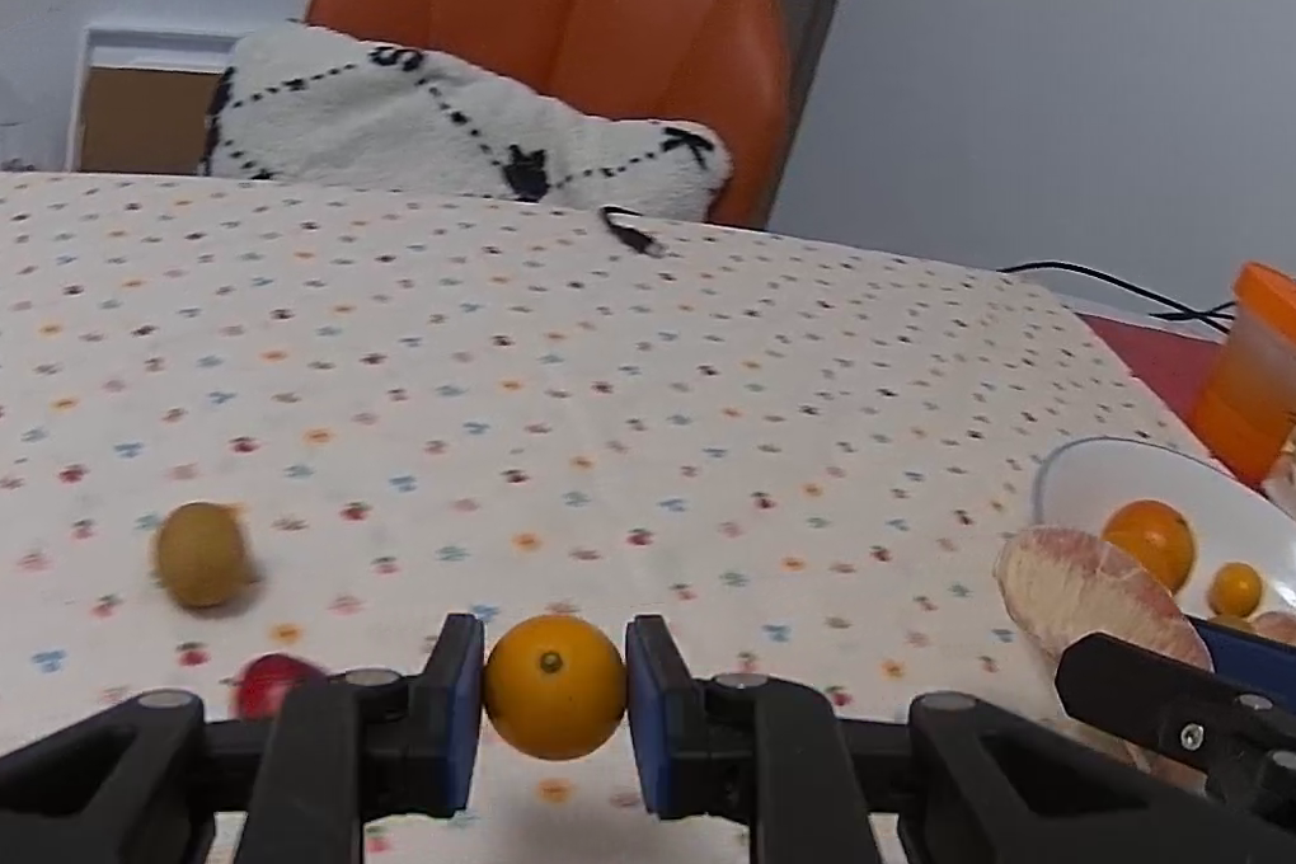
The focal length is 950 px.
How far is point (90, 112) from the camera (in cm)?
138.0
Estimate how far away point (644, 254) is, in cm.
48.4
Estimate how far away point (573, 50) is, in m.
0.90
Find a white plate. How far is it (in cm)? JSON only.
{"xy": [1088, 479], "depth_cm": 32.8}
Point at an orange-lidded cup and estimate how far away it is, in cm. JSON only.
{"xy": [1292, 353], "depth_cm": 41.1}
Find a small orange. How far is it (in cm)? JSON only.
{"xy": [552, 675], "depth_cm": 13.8}
